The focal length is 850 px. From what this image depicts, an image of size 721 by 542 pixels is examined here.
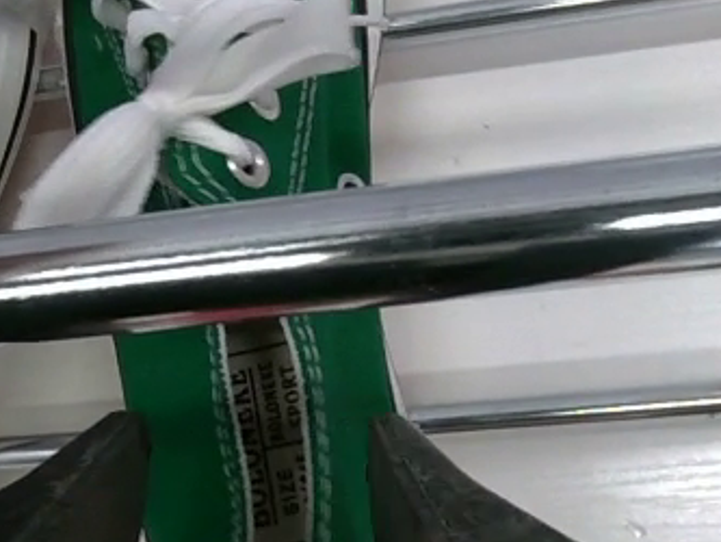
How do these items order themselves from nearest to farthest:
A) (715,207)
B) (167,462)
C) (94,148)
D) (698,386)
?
(715,207) → (94,148) → (167,462) → (698,386)

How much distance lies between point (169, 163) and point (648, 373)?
0.16 meters

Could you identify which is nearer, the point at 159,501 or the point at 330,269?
the point at 330,269

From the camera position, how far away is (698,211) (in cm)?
6.4

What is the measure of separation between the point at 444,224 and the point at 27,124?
245mm

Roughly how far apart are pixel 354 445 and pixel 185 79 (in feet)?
0.25

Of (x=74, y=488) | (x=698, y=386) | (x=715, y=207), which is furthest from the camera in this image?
(x=698, y=386)

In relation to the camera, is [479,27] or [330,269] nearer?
[330,269]

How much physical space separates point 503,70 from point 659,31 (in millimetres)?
48

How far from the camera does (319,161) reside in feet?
0.59

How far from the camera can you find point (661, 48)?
272 millimetres

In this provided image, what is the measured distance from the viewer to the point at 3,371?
265mm

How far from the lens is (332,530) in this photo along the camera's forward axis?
15.3 centimetres

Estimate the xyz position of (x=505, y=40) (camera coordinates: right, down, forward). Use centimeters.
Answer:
(4.5, -7.2, 27.8)

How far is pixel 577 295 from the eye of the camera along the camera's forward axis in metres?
0.26

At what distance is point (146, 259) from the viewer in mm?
67

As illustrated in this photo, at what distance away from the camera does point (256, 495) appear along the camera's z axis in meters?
0.16

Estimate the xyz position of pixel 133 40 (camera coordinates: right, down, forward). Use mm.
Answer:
(-48, -48, 177)

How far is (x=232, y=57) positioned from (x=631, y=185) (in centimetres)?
10.4

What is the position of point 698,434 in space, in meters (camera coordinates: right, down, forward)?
(0.094, 0.046, 0.242)

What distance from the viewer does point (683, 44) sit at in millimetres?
272

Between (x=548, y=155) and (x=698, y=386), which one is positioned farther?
(x=548, y=155)

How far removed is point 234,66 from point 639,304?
5.91 inches
